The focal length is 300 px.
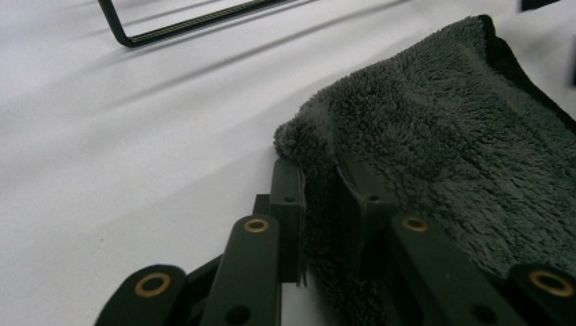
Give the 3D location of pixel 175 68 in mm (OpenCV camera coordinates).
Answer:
(-49, -41, 128)

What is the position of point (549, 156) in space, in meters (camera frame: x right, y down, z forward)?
(0.100, -0.002, 0.111)

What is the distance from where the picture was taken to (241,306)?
0.05 metres

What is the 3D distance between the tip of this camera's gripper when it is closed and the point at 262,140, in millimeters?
28

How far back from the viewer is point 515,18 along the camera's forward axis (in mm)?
204

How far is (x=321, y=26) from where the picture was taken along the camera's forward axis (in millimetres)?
160

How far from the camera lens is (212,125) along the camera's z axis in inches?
4.73

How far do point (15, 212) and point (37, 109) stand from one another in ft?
0.13

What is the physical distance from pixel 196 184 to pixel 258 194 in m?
0.03

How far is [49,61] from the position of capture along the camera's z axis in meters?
0.12

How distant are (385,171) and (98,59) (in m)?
0.12

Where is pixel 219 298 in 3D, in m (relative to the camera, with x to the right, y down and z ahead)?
(-0.011, 0.022, 0.047)

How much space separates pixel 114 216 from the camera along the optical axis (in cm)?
9.8

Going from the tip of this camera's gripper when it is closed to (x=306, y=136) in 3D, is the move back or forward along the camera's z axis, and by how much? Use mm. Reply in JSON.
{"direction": "back", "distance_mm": 19}

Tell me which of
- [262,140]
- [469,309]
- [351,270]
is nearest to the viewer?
[469,309]

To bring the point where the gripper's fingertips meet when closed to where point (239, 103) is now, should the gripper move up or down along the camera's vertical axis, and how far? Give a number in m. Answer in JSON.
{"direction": "up", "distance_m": 0.032}

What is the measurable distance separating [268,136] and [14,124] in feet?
0.30

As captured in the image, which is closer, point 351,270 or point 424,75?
point 351,270

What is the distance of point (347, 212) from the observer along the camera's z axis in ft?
0.27

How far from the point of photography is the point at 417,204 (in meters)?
0.09

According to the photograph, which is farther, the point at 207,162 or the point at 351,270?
the point at 207,162

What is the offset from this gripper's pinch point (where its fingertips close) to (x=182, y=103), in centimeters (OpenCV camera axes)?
(-5.4, -3.1, 0.9)

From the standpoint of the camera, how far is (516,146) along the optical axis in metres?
0.11

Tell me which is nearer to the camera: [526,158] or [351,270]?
[351,270]

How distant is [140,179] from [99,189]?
0.01 meters

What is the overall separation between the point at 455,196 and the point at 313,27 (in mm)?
112

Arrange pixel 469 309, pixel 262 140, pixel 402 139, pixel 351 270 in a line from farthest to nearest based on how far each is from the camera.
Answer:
pixel 262 140 > pixel 402 139 > pixel 351 270 > pixel 469 309
